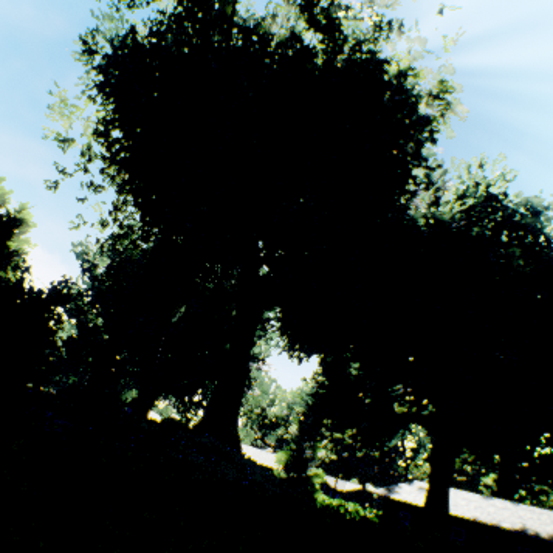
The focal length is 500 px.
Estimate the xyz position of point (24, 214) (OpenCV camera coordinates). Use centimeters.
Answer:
(-2687, -660, 5003)

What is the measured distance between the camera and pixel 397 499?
44421 mm

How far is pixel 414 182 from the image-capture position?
85.5 ft

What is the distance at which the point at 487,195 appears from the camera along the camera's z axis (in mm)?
29475

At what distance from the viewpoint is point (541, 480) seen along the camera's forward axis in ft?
123

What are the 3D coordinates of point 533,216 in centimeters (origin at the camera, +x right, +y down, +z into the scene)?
(1383, -325, 2913)

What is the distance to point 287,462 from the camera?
78.9 m

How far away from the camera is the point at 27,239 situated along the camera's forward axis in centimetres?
5210

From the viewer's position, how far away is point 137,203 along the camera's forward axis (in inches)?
1456

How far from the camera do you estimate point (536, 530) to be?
121 ft

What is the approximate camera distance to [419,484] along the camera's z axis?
163 ft
